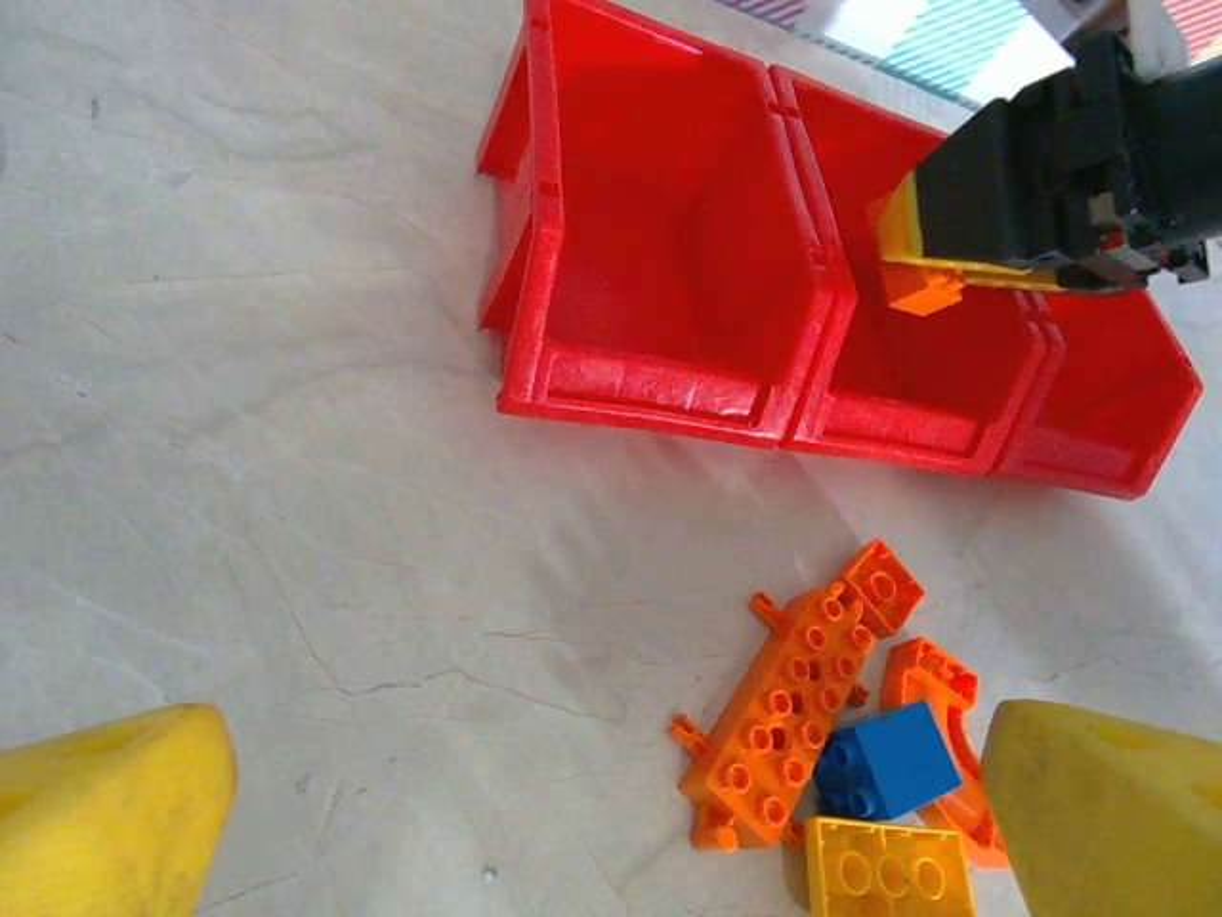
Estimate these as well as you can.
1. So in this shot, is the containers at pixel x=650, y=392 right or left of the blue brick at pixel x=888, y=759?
left
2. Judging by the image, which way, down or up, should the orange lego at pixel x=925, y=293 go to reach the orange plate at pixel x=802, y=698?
down
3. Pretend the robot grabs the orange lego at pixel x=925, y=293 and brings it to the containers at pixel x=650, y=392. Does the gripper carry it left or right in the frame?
left
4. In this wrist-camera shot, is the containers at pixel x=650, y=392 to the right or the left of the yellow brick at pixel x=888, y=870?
left
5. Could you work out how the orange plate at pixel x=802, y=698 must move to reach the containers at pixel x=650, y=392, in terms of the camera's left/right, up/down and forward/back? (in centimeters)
left by 5.5, up by 11.2, forward by 1.0
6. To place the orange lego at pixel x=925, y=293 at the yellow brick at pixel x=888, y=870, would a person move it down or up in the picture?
down
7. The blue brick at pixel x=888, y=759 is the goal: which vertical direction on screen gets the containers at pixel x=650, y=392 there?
down
